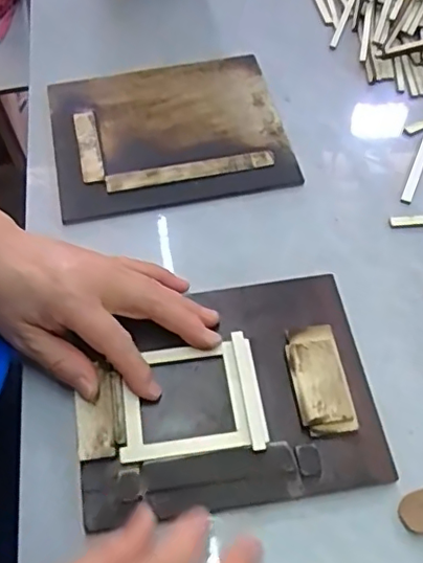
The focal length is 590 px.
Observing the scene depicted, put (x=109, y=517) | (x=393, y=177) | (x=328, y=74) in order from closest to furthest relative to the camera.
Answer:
(x=109, y=517) < (x=393, y=177) < (x=328, y=74)

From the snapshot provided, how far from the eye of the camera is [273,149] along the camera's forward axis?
498 mm

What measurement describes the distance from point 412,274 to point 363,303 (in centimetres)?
4.6

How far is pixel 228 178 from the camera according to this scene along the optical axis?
482mm

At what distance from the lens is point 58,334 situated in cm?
37.4

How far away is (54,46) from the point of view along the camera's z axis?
24.95 inches

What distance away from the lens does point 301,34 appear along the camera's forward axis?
0.611 m

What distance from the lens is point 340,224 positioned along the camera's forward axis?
46.3cm

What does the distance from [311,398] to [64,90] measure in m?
0.345

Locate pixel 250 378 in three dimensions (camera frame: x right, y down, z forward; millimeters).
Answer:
(25, 63, 383)

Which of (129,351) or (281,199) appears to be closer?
(129,351)

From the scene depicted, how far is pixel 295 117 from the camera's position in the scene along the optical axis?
53.4 cm

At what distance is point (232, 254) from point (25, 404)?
0.180m

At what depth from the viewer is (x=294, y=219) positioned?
46.3 centimetres

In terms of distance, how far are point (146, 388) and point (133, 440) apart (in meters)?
0.032

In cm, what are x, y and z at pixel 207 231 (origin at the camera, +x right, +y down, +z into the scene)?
(-0.3, -3.8, 45.0)

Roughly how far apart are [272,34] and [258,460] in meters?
0.462

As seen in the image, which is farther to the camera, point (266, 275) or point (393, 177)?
point (393, 177)

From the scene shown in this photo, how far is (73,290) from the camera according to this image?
1.182 ft

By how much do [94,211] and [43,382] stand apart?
0.142 meters

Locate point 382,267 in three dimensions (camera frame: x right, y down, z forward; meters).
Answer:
(0.127, -0.010, 0.444)

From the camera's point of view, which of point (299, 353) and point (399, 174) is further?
point (399, 174)

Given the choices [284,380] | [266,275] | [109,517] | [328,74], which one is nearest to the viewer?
[109,517]
